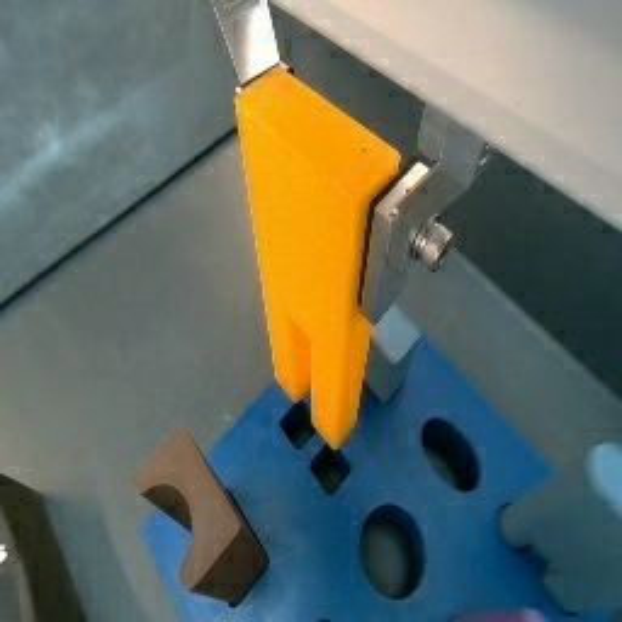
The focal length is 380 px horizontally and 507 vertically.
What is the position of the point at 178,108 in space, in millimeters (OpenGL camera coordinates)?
(-153, 186, -461)

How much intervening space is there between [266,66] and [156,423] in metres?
0.28

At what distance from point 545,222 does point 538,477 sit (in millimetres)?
159

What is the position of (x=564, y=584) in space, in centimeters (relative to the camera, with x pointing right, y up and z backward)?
(14.9, -11.7, -21.5)

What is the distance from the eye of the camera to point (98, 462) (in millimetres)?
327

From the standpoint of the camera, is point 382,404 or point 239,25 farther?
point 382,404

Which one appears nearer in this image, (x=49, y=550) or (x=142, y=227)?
(x=49, y=550)

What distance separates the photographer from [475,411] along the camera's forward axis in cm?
28.0

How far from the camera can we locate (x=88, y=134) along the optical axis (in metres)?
0.42

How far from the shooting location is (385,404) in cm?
28.5

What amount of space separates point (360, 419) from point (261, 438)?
7.4 cm

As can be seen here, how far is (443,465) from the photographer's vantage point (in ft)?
1.00

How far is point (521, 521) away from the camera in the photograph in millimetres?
224

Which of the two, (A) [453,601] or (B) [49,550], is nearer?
(A) [453,601]

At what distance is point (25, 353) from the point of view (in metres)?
0.37

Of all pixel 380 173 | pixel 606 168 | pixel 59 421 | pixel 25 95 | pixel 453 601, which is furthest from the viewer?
pixel 25 95

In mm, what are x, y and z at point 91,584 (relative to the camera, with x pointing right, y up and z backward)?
(-164, -158, -288)

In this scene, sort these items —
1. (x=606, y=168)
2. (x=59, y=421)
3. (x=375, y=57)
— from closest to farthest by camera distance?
1. (x=606, y=168)
2. (x=375, y=57)
3. (x=59, y=421)

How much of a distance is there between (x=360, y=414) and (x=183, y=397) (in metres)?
0.17

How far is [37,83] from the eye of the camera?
398 mm

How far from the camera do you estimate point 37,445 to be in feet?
1.10

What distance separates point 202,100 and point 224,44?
0.212 ft

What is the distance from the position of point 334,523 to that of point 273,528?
4.1 centimetres
